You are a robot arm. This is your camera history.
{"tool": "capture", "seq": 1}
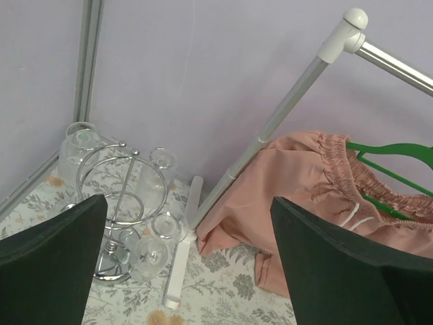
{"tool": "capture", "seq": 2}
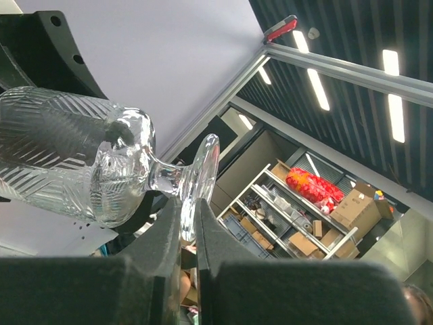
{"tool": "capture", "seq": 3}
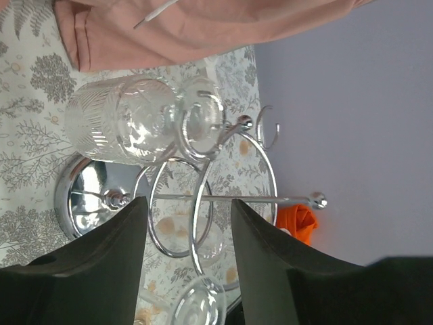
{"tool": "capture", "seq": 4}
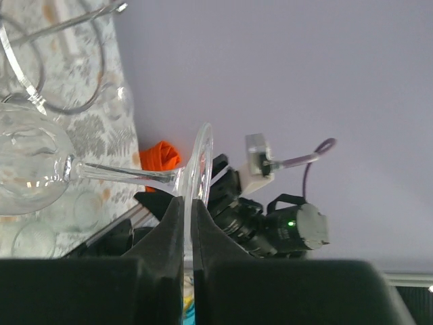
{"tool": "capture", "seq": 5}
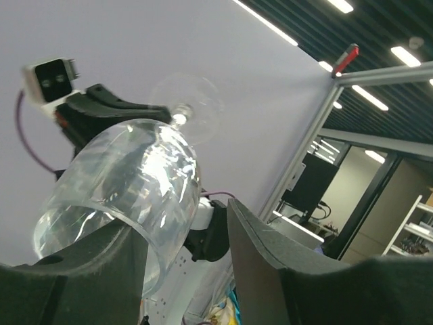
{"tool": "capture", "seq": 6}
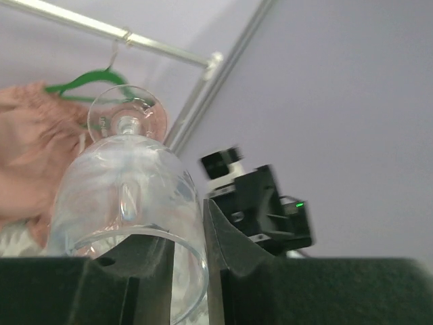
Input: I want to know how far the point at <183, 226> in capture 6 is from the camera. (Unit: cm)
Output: 10.8 cm
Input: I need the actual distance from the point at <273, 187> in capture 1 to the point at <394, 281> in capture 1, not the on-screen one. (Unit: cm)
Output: 50.1 cm
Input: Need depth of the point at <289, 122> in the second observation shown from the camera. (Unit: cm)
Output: 506.8 cm
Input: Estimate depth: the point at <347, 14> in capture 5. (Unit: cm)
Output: 309.8 cm
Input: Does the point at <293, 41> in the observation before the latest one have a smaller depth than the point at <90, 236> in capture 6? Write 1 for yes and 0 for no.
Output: 0
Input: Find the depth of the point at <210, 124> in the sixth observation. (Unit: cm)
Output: 109.8 cm
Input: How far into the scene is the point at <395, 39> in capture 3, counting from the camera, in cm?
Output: 68.1 cm
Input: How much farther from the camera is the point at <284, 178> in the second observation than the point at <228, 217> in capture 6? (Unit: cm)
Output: 390.8 cm
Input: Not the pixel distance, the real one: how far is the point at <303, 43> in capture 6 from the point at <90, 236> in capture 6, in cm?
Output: 92.8 cm
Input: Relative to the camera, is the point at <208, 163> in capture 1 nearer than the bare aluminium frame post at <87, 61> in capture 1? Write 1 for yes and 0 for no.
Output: 0
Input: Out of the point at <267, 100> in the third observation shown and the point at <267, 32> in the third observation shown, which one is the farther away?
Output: the point at <267, 100> in the third observation shown
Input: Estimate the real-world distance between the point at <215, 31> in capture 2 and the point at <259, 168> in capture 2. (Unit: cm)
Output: 408.9 cm
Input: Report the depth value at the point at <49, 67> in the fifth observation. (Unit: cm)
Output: 30.6 cm
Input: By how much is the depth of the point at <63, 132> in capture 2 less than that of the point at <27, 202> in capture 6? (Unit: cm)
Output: 47.0 cm
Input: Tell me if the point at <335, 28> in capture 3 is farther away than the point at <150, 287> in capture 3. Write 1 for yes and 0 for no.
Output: 1
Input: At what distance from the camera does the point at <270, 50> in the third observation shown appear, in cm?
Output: 84.9 cm
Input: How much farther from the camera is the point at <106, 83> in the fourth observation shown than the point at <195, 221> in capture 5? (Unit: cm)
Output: 21.7 cm
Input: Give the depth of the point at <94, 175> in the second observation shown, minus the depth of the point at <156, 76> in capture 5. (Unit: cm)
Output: -70.4 cm
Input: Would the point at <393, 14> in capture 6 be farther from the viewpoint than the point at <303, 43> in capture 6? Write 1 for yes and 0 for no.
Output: 0
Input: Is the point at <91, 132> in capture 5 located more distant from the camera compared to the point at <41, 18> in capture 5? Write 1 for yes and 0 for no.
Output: 0
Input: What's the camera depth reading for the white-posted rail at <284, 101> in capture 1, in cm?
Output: 43.4 cm
